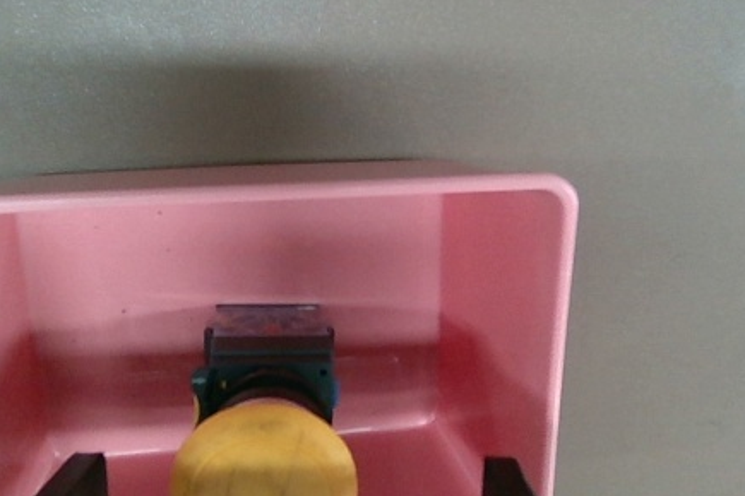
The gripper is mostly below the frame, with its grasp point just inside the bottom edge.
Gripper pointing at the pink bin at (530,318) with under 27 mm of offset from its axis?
nope
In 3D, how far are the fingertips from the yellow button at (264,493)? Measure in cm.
3.2 cm
